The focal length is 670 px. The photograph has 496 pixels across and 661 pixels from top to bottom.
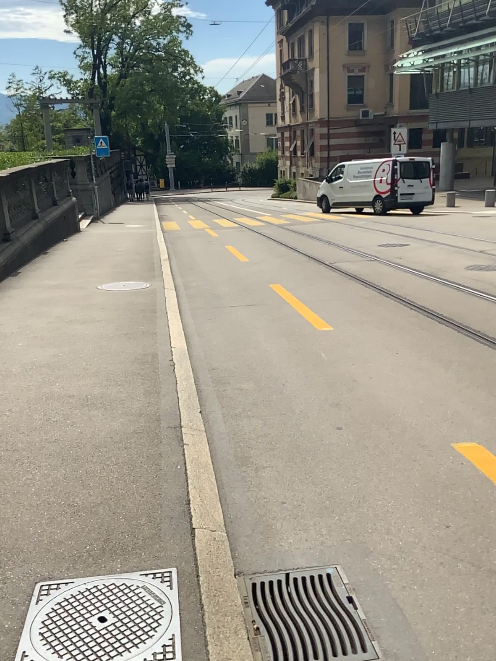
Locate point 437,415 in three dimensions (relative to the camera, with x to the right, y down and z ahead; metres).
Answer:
(1.16, 0.52, 4.07)

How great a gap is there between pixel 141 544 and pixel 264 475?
3.01ft

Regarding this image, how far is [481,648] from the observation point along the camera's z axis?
214 centimetres

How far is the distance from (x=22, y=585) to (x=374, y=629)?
49.9 inches

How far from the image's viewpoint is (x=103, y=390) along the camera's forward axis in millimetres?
4618

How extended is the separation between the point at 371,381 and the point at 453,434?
3.08 feet

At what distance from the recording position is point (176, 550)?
2.61 meters

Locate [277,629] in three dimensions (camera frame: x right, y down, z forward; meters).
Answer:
(0.10, 1.03, 2.29)

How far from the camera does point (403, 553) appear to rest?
2689mm

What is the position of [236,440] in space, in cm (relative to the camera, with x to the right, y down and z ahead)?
(-7, 64, 384)

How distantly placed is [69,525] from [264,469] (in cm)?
107

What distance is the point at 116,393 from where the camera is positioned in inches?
179

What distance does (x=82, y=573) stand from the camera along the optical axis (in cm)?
247

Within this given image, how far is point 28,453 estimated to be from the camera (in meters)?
3.58

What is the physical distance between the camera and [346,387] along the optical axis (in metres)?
4.60

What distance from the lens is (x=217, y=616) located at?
88.6 inches
